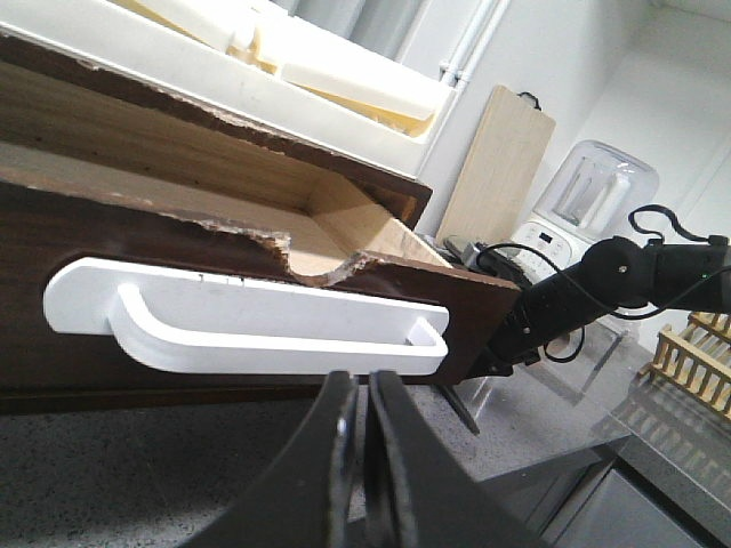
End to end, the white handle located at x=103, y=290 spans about 179 millimeters.
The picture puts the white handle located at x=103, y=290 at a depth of 195 millimeters.
